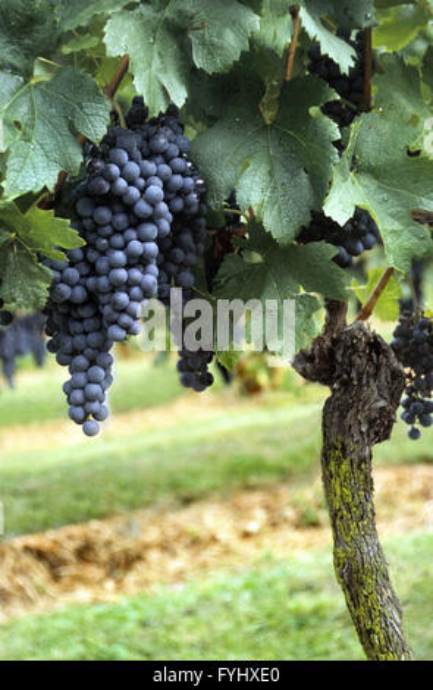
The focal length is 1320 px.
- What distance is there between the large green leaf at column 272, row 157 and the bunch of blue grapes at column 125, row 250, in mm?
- Best guess: 129mm.
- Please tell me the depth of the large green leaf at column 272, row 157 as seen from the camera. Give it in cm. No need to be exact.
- Somewhere near 95cm.
